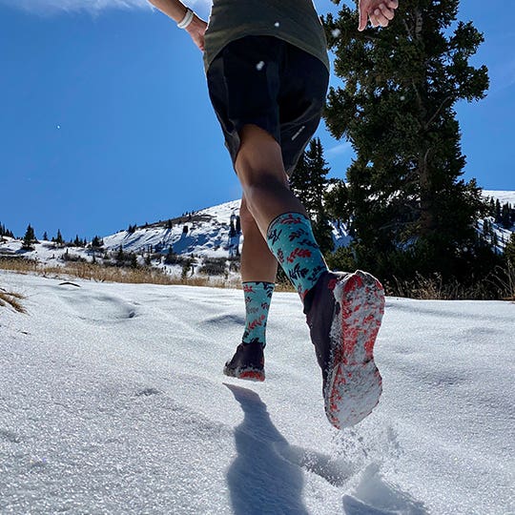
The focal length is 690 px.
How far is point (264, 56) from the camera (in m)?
1.692
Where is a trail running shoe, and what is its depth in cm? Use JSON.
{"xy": [347, 342], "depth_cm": 130.8}
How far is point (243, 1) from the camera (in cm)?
178.1
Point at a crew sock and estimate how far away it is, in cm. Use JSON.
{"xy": [297, 252], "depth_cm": 142.2}
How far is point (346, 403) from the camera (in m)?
1.297
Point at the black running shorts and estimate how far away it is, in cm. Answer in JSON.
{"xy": [268, 92], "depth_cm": 165.6}
